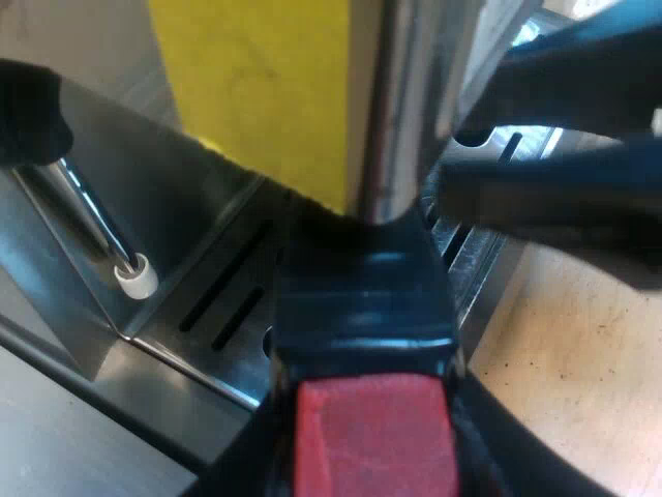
Query: Work out whether the machine at (176, 207) or the spot at pixel (325, 199) is the more distant one.
Result: machine at (176, 207)
Query: I need to know which of the spot at pixel (206, 469) and the spot at pixel (31, 237) is farther from the camera.
Result: spot at pixel (31, 237)
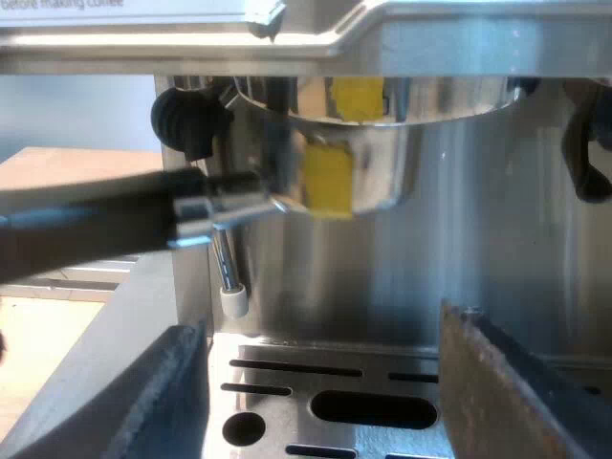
Query: Work out whether the slotted metal drip tray at (287, 382) or the black knob at (186, 120) is the more distant one.
Result: slotted metal drip tray
Query: I need to know which of the spot at pixel (504, 429) and the spot at pixel (582, 46) is farther from the camera.
Result: spot at pixel (582, 46)
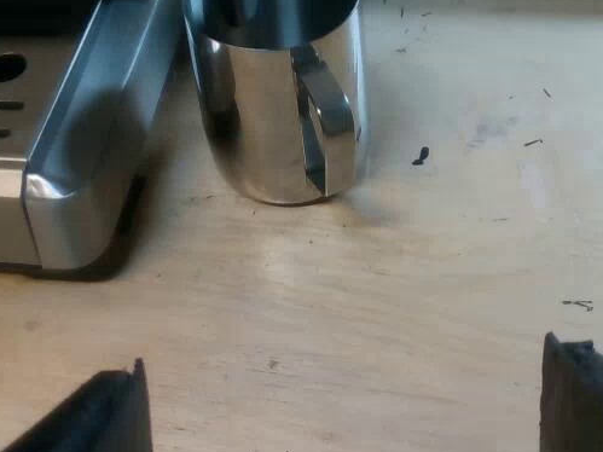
Query: I need to know which of the spot at pixel (516, 129) and the steel jug at (280, 77) is farther from the camera.
Result: spot at pixel (516, 129)
